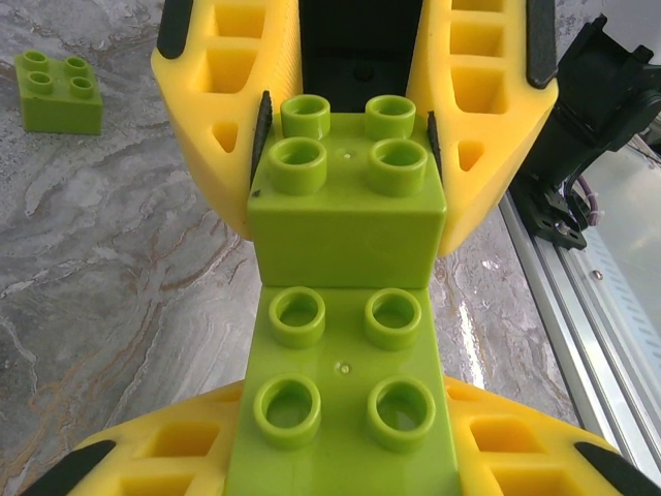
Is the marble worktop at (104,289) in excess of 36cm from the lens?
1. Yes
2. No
2
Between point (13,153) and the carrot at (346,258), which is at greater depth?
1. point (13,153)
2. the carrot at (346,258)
1
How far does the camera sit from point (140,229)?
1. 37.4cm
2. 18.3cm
2
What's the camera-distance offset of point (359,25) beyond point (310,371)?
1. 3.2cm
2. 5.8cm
2
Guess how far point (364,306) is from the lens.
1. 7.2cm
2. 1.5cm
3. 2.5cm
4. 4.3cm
1
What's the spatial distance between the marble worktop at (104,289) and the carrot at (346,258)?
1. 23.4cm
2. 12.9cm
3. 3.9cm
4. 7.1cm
2
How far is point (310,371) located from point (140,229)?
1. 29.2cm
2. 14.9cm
2
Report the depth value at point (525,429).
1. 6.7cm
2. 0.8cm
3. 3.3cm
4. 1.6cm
1
